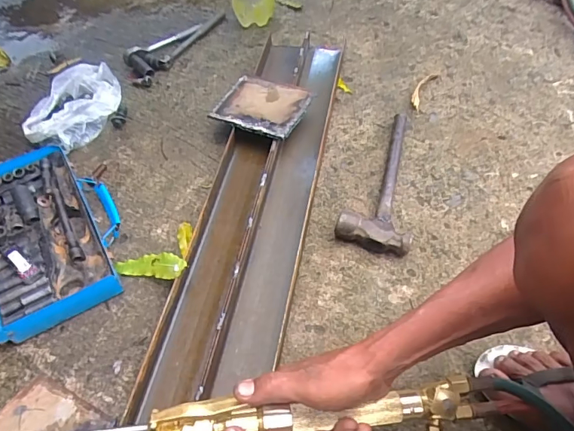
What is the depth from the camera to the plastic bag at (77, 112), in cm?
80.8
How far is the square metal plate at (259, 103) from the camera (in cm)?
73.1
